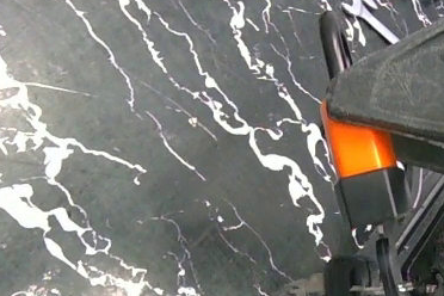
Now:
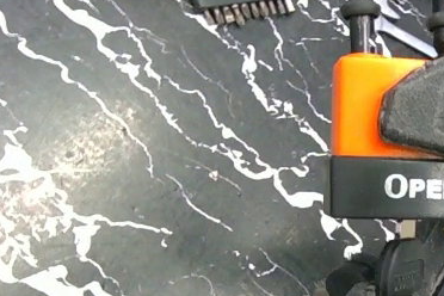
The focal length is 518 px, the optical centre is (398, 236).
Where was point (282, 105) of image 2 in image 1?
[264, 67]
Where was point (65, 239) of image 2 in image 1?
[34, 157]
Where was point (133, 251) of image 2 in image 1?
[104, 183]
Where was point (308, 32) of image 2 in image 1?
[295, 2]
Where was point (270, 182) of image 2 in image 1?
[246, 138]
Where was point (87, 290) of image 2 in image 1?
[52, 215]
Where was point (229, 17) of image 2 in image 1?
out of view
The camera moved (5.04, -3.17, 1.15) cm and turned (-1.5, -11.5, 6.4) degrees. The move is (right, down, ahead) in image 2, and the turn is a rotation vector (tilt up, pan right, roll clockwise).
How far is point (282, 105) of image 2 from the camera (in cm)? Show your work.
Same point in image 1: (264, 67)
Lens distortion: small
Corrected for the turn = (264, 67) rotated by (1.5, 11.5, -6.4) degrees = (352, 68)
Shift in x = 352 - 282 = 70 px
Pixels from centre = 352 - 398 = -46 px
Depth = (focal length × move right - pixels from centre × move ahead) / shift = (518 × 5.04 - (-46) × 1.15) / 70 = (2610.72 - (-52.9)) / 70 = 2663.62 / 70 = 38.1 cm
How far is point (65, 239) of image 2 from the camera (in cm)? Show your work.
Same point in image 1: (34, 157)
Lens distortion: too large to triangulate
Estimated depth ≈ 28.9 cm
